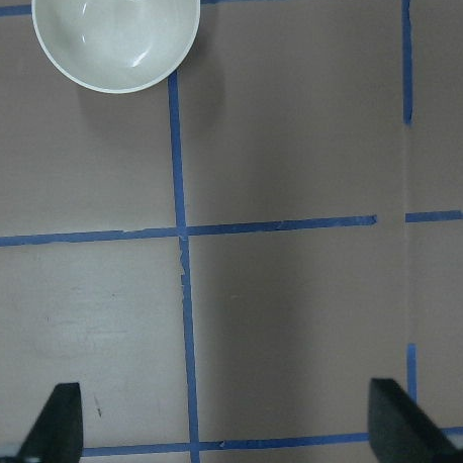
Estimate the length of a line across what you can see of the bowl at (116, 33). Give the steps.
Actual size ~ 14.0 cm
Opposite edges: (36, 35), (195, 35)
Apparent size = 195 - 36 = 159 px
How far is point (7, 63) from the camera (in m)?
0.487
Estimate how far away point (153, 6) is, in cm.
46.9
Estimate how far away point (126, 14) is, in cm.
47.4
